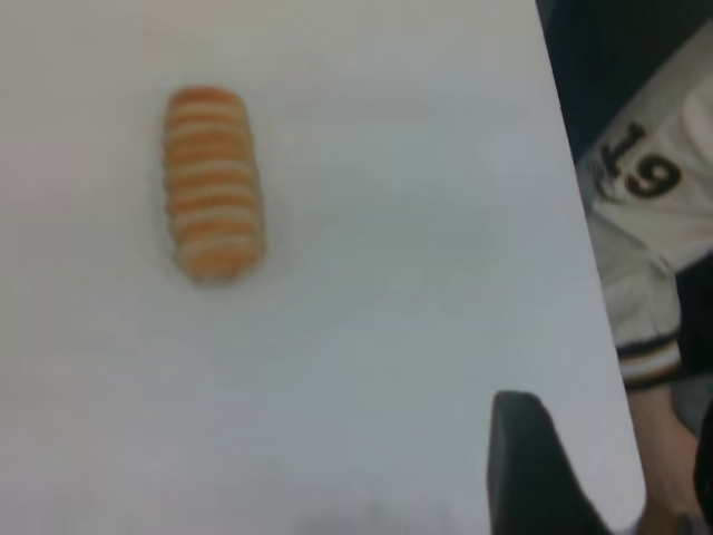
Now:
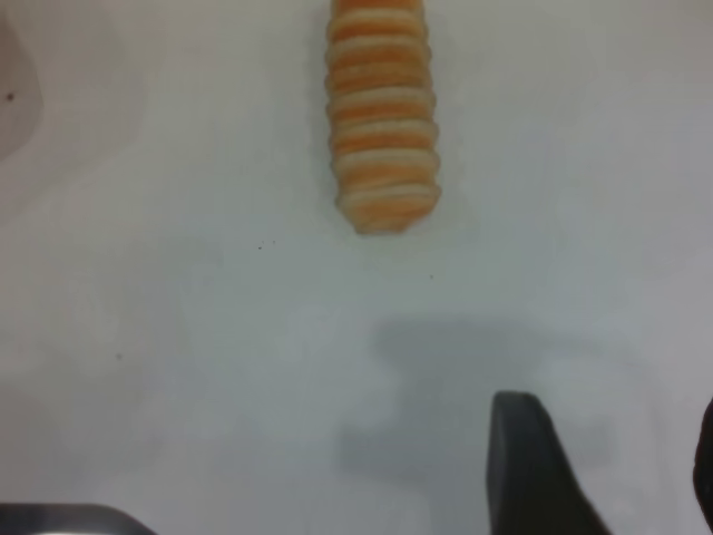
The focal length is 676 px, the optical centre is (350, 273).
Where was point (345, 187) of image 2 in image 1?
[181, 243]
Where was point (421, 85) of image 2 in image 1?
[244, 159]
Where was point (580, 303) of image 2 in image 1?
[395, 336]
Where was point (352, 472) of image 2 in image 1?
[197, 505]
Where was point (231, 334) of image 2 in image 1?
[77, 385]
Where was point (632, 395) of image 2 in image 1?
[445, 411]
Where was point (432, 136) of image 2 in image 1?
[256, 200]
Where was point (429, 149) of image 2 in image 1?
[253, 208]
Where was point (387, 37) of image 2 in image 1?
[212, 123]
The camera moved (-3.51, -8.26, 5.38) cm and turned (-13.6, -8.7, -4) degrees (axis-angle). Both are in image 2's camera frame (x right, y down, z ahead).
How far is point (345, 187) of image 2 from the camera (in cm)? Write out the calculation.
In image 1: (181, 243)
Lens distortion: small
With the camera's turn undone = (181, 243) rotated by (13.6, 8.7, 4) degrees = (291, 72)
Parallax in y = 72 − 187 = -115 px
Pixels from centre = 72 − 273 = -201 px
Depth = (focal length × move down − pixels from centre × move ahead) / parallax = (676 × (-8.26) − (-201) × 5.38) / (-115) = (-5583.76 − (-1081.38)) / (-115) = -4502.38 / (-115) = 39.2 cm
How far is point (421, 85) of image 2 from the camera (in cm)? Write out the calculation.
In image 1: (244, 159)
Lens distortion: small
With the camera's turn undone = (244, 159) rotated by (13.6, 8.7, 4) degrees = (359, -18)
Parallax in y = -18 − 85 = -103 px
Pixels from centre = -18 − 273 = -291 px
Depth = (focal length × move down − pixels from centre × move ahead) / parallax = (676 × (-8.26) − (-291) × 5.38) / (-103) = (-5583.76 − (-1565.58)) / (-103) = -4018.18 / (-103) = 39.0 cm
